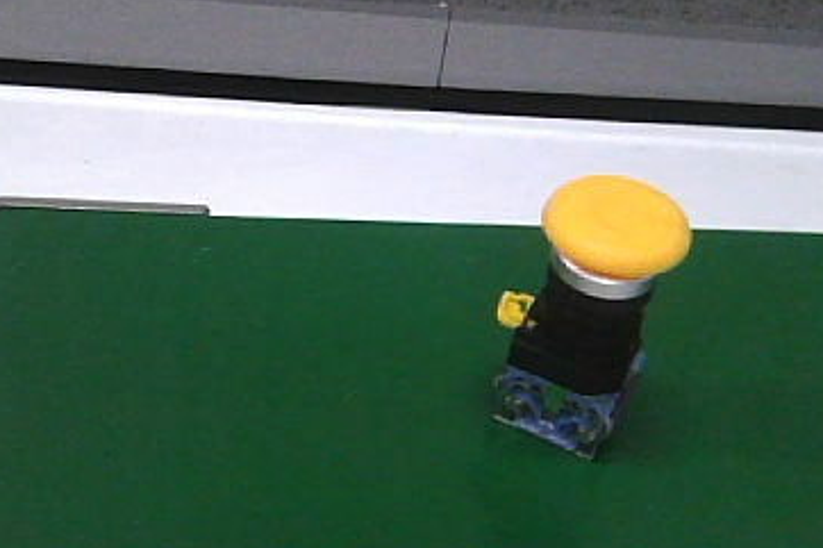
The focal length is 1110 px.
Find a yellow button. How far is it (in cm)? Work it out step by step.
Location: (621, 228)
Endpoints: (544, 227), (690, 227)
Apparent size = 690 − 544 = 146 px
Actual size ≈ 3.7 cm
Depth = focal length × actual size ÷ apparent size = 1110 × 3.7 ÷ 146 = 28.1 cm
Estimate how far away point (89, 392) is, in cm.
32.9
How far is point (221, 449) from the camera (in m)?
0.318
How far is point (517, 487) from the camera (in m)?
0.317
